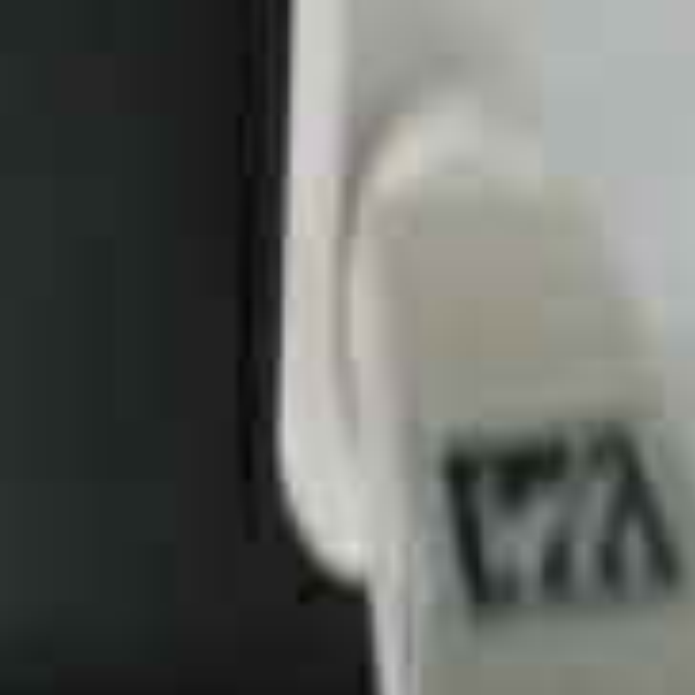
1. What's the range from the camera to point 248,347?
8.4 in
2. So how far away from us is point 637,691 in this picture?
3.9 in
3. Give me the range from the camera to point 118,630.
8.7 in
4. the depth at point 232,492?
8.5 in
5. Not the pixel distance, the real one: how far is point 232,492 from point 637,691?
4.9 in
6. Need the closer of point 500,416 and point 87,591 to the camera.
Point 500,416
7. If I'm looking through this camera, how far away is point 660,156?
7.9 in
8. How distant is point 500,416 from point 118,630?
4.4 in
